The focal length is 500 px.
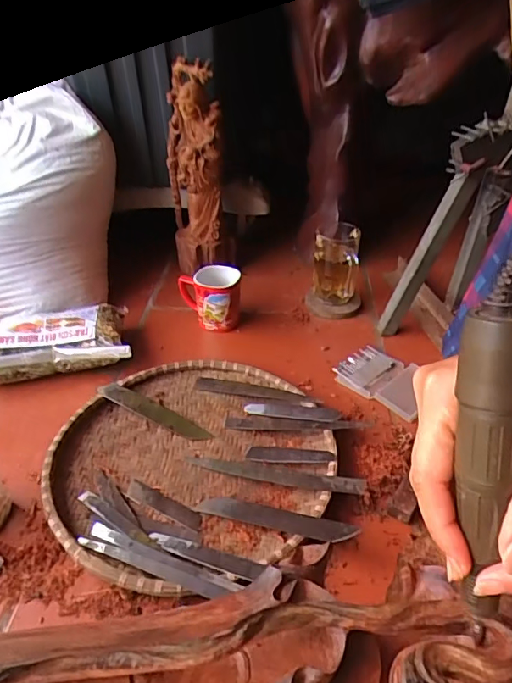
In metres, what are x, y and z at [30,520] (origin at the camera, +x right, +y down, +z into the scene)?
(-0.254, 0.202, 0.561)

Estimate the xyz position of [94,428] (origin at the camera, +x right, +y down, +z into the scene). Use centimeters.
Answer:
(-21.5, 11.5, 66.3)

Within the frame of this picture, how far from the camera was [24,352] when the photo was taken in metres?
0.731

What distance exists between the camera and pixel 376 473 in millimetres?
605

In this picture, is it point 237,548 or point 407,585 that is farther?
point 237,548

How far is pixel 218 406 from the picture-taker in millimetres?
700

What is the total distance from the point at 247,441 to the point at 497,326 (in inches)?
19.39

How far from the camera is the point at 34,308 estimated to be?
83.9 centimetres

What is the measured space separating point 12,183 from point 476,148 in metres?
0.727

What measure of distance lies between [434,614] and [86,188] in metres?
0.827

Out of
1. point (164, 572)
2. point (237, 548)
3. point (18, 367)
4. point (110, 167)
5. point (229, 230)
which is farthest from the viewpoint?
point (229, 230)

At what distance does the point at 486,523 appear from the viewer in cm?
21.1

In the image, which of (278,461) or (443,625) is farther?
(278,461)

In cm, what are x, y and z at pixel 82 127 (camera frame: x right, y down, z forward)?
(-30.8, -38.1, 88.8)

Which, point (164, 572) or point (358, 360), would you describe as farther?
point (358, 360)

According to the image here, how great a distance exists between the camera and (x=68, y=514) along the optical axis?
1.809ft

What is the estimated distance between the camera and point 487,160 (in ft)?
2.074

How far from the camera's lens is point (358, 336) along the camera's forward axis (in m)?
0.848

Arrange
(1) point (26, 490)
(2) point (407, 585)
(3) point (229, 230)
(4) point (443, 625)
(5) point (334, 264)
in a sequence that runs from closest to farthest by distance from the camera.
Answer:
(4) point (443, 625) → (2) point (407, 585) → (1) point (26, 490) → (5) point (334, 264) → (3) point (229, 230)

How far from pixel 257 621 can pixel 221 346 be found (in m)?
0.606

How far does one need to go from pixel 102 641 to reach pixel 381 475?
41.8cm

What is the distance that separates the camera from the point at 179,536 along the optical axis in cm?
53.7
